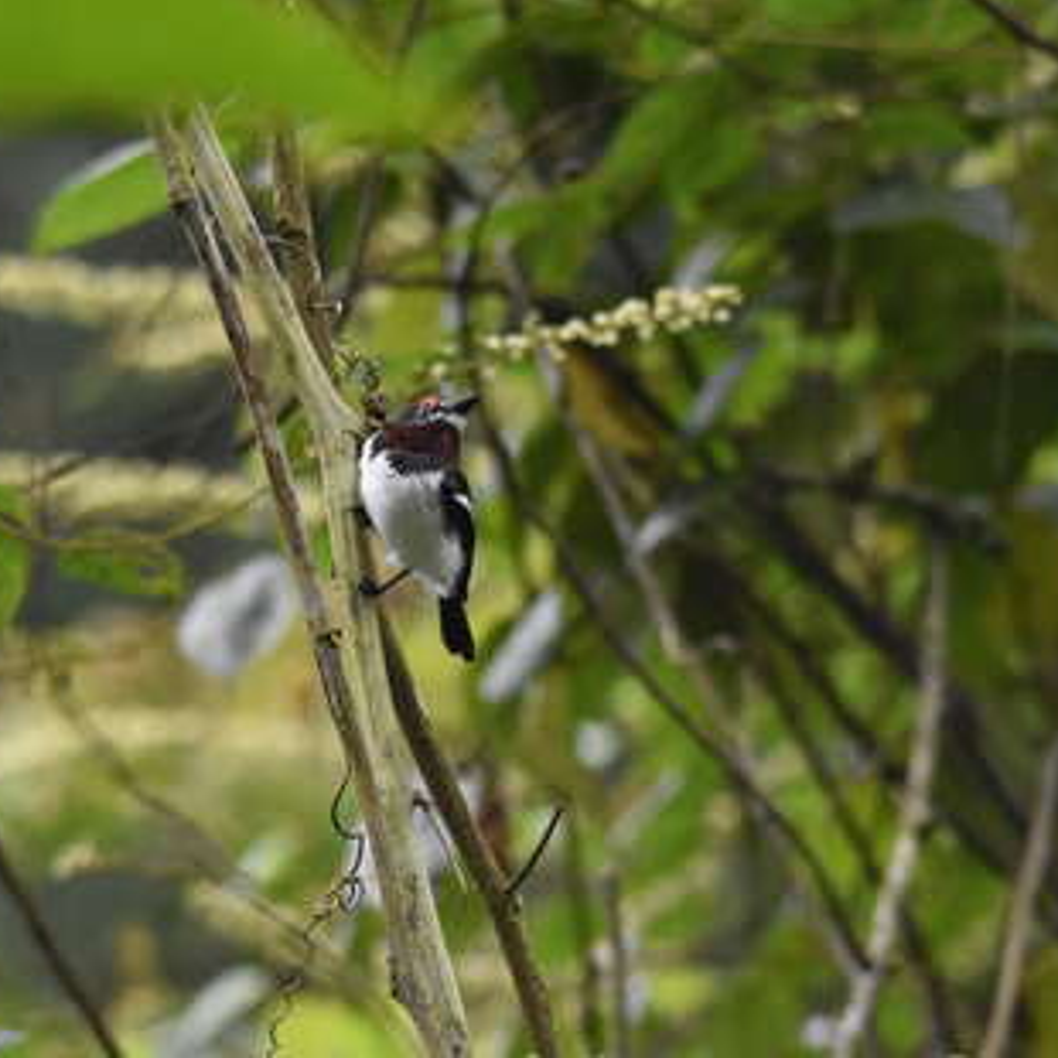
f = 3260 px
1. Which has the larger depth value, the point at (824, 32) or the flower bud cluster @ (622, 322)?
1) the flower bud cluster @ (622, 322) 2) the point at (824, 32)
2
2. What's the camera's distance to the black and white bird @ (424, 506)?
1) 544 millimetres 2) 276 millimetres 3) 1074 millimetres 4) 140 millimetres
3
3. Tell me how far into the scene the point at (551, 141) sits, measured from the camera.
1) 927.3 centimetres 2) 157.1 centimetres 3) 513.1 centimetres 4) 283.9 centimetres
2
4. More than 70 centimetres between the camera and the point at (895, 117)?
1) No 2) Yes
2
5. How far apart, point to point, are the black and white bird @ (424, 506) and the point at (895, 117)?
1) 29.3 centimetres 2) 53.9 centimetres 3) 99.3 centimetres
2
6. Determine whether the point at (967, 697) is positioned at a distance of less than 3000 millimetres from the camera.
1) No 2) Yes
2
